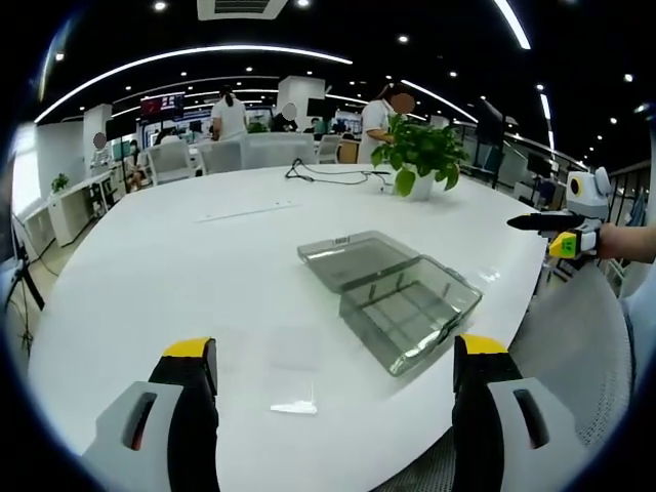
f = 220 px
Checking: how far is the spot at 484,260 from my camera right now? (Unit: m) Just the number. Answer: 0.402
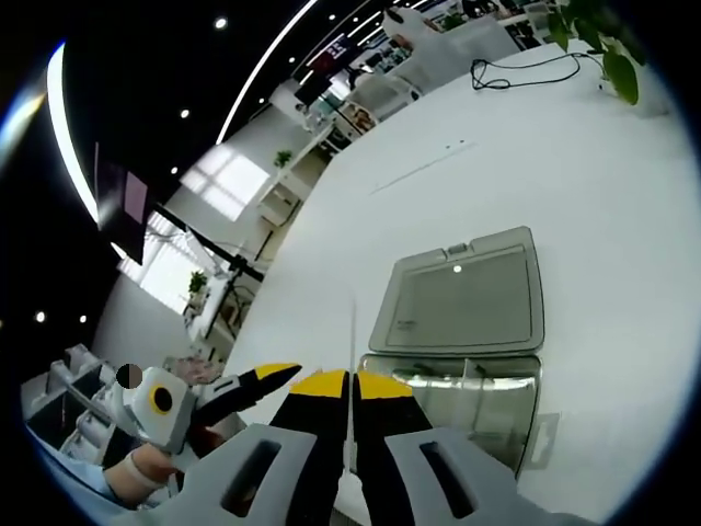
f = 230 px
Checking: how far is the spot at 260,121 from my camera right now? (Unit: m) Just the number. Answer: 4.827
